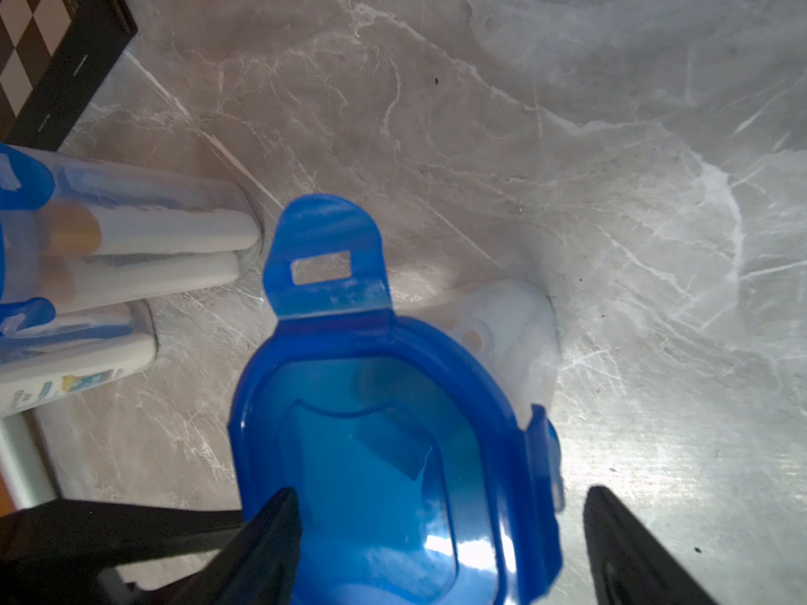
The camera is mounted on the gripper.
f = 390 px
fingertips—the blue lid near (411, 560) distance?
About 0.015 m from the blue lid near (411, 560).
